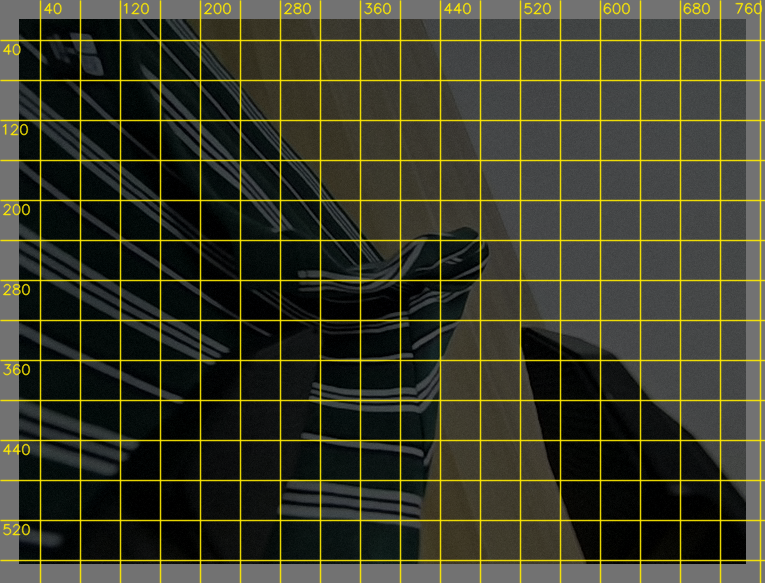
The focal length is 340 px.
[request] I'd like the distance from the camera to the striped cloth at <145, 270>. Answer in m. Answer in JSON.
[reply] {"result_m": 0.120}
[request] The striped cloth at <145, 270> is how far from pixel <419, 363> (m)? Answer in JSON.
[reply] {"result_m": 0.129}
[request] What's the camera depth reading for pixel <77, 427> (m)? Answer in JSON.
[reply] {"result_m": 0.099}
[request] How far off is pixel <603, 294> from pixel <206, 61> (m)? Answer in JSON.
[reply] {"result_m": 0.595}
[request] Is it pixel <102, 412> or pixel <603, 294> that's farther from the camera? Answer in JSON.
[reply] {"result": "pixel <603, 294>"}
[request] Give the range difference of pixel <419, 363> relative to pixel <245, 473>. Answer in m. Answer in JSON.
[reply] {"result_m": 0.126}
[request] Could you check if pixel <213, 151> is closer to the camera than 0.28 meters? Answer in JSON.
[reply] {"result": true}
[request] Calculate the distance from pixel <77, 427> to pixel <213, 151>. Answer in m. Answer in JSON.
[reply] {"result_m": 0.132}
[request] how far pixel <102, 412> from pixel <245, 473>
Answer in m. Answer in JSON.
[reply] {"result_m": 0.075}
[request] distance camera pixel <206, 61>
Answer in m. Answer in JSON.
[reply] {"result_m": 0.187}
